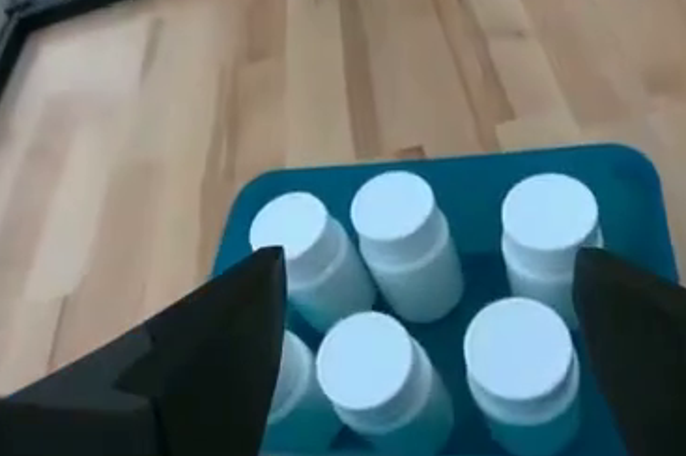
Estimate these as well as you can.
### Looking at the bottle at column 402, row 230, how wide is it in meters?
The bottle at column 402, row 230: about 0.038 m.

